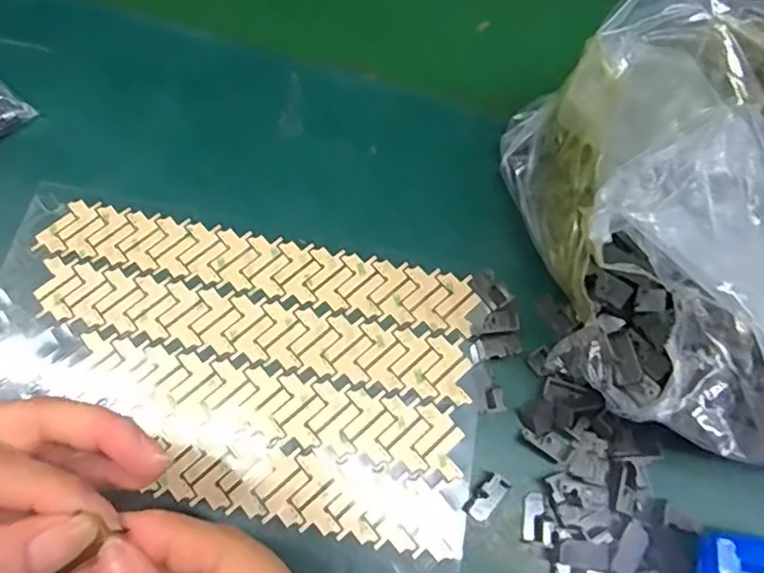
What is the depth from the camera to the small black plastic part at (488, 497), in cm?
25.9
